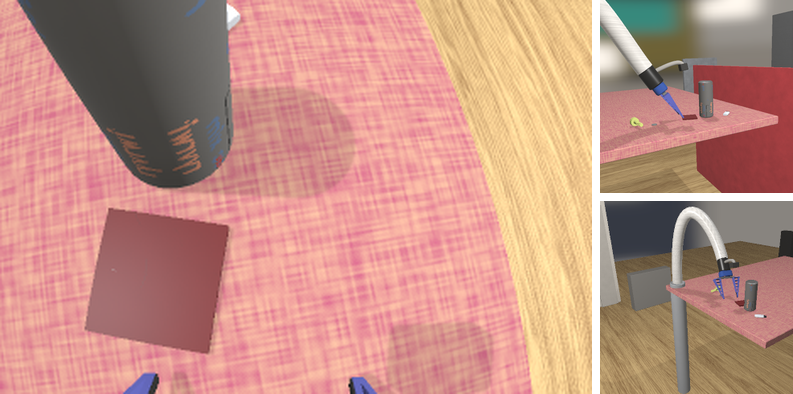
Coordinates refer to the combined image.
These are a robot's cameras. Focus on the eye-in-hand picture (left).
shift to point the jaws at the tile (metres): left: 0.041, then up: 0.024
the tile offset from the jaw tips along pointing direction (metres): 0.033
